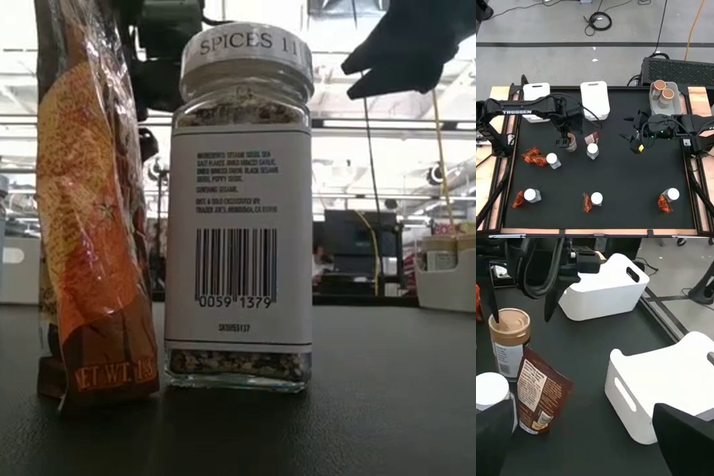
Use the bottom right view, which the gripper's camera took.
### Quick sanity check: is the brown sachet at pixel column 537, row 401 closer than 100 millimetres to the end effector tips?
No.

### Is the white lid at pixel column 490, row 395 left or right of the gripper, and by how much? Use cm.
Left by 9.0 centimetres.

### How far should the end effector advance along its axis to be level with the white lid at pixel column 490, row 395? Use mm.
136 millimetres.

